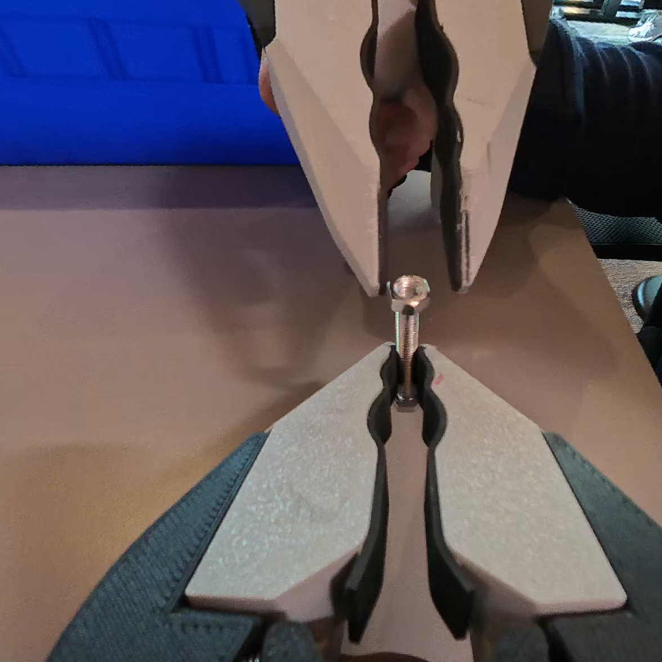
far object pixel (202, 365) vs pixel (53, 278) = Pixel (53, 278).
pixel (145, 204) observed depth = 30.1cm.
measured depth of pixel (468, 87) = 11.6cm.
distant one of pixel (232, 347), pixel (568, 614) = Pixel (232, 347).
